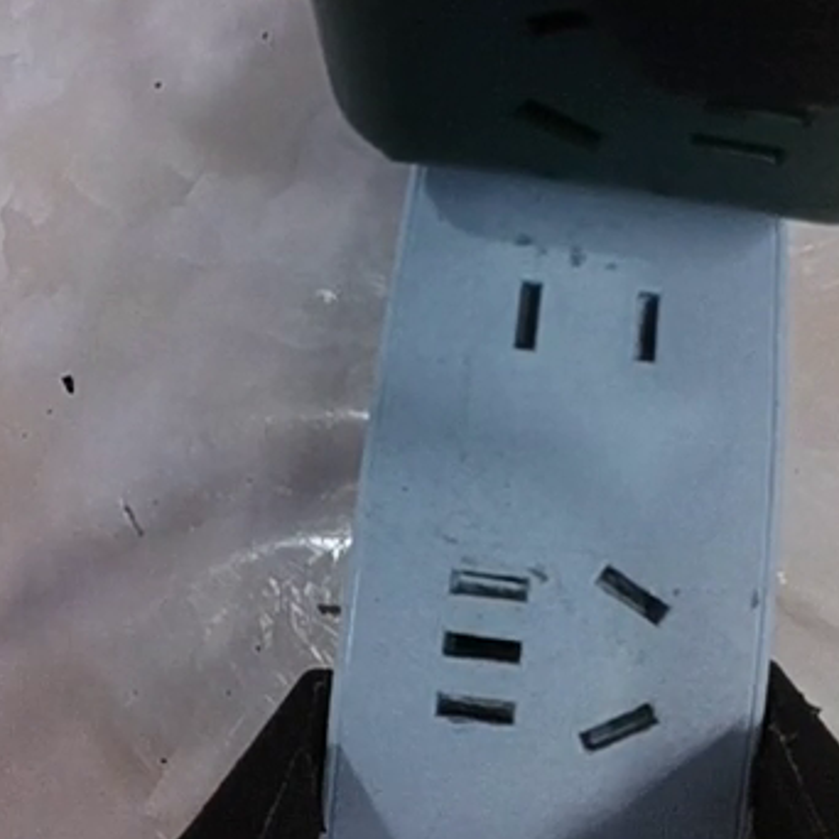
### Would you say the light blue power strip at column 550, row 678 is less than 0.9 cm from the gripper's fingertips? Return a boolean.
false

